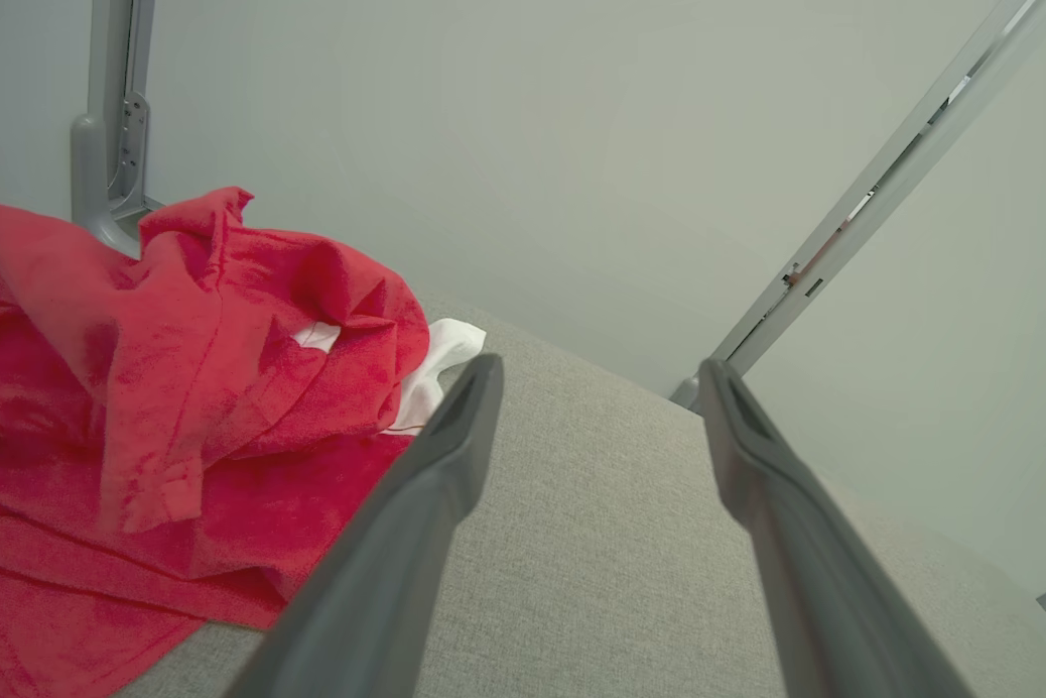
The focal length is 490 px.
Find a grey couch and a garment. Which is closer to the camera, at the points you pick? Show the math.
Grey couch: at (601, 621), depth ≈ 27.6 cm
Garment: at (166, 452), depth ≈ 13.1 cm
Compare the depths: 13.1 < 27.6
Closer: garment
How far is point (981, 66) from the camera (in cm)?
62.6
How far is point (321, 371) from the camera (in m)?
0.223
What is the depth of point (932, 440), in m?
0.916
